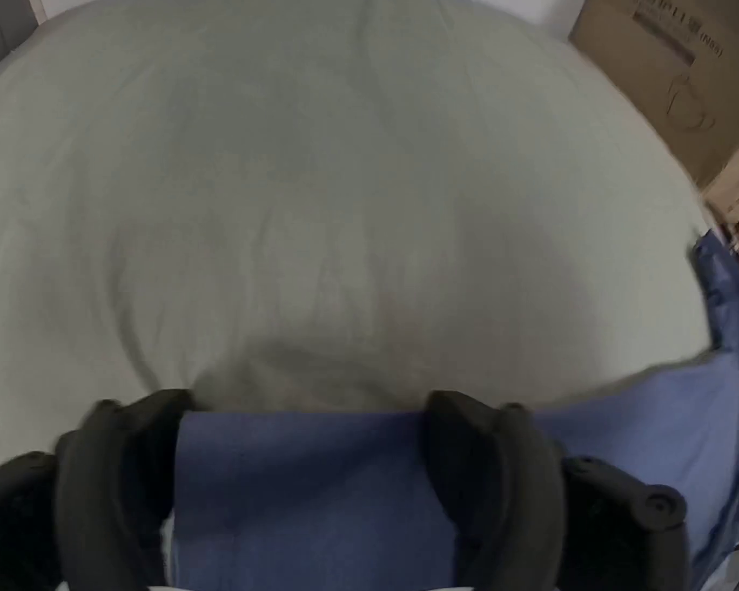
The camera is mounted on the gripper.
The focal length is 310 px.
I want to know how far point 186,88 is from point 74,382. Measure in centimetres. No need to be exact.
Around 20 cm.

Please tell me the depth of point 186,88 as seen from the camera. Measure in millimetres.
Approximately 153 mm.

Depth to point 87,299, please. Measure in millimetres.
It's about 92 mm away.

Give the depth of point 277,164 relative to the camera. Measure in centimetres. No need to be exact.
It's about 14 cm away.

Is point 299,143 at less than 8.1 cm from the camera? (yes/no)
no

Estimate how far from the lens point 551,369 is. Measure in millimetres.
Approximately 128 mm.

